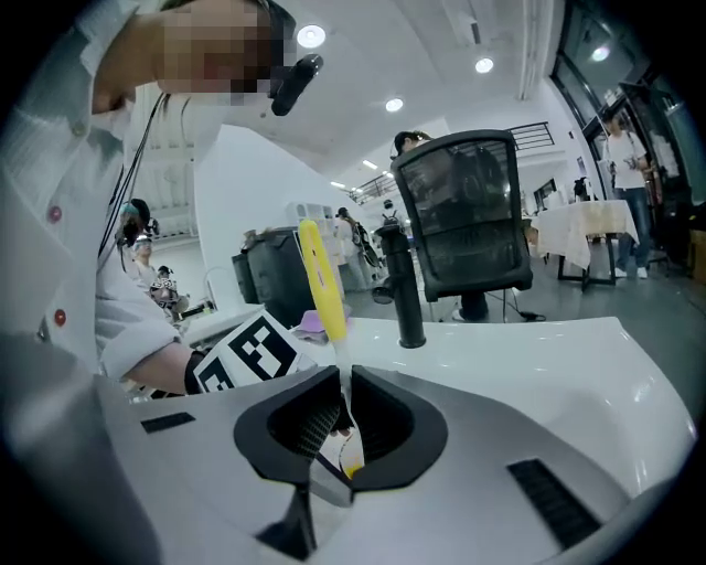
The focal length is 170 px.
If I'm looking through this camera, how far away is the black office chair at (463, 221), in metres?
Approximately 0.568 m
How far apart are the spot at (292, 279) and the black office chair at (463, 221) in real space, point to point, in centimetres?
Approximately 126.5 cm
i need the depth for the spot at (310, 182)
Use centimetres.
Approximately 327.1 cm
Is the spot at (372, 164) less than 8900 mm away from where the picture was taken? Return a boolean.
True
